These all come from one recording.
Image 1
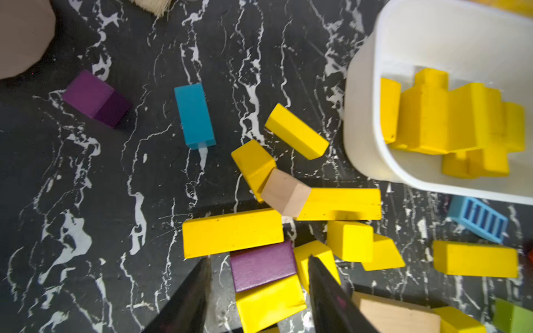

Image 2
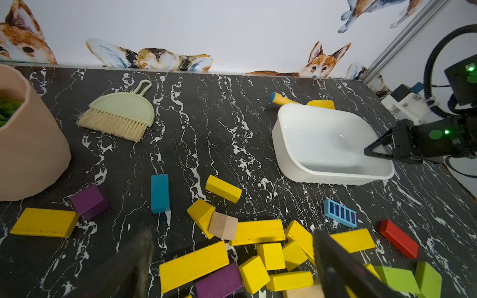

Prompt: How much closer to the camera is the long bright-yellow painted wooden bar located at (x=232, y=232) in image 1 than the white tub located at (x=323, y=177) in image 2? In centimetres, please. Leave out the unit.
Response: 13.7

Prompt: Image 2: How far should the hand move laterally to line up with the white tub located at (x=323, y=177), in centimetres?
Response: right: 16.4

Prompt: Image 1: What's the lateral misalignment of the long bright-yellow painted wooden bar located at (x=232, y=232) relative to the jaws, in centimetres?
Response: left: 2.5

